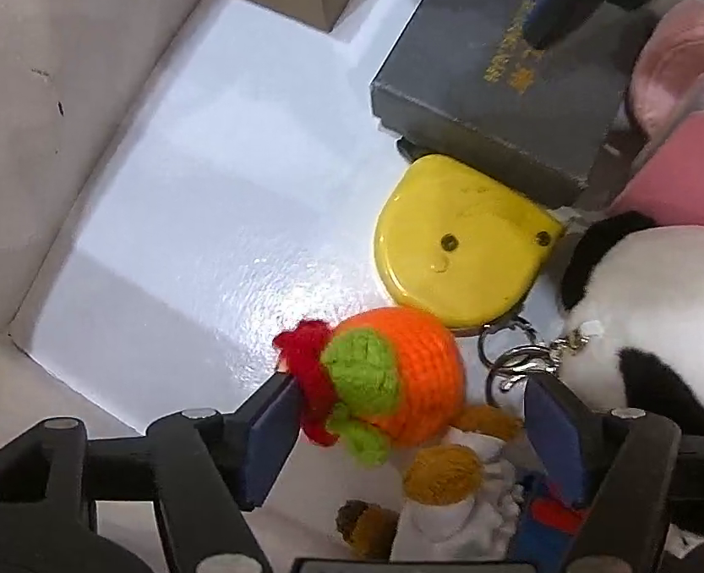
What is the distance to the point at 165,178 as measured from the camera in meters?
0.199

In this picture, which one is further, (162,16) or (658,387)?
(162,16)

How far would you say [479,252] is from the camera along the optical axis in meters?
0.173

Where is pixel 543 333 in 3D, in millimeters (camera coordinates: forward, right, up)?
(181, 56, -14)

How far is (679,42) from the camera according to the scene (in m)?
0.144

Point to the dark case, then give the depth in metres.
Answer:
(499,77), 0.169 metres

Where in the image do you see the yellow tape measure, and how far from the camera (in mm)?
(461,247), 173 mm

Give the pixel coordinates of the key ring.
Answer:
(512, 357)

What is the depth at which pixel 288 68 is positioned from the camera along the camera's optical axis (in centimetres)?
20.1

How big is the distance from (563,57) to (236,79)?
0.105m

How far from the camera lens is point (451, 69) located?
0.170 metres

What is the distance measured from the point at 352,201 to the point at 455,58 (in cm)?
5.3

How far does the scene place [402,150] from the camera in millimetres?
190

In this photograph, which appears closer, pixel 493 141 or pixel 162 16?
pixel 493 141

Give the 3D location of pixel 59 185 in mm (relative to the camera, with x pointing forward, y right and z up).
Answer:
(183, -92, 30)

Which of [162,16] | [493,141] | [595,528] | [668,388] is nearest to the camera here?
[595,528]

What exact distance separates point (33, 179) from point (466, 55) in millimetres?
131

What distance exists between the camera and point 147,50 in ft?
0.630

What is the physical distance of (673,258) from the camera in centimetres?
13.2

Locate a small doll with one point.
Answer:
(457, 483)

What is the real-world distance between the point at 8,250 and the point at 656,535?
179mm

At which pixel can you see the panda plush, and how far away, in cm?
(702,332), 11.9 cm
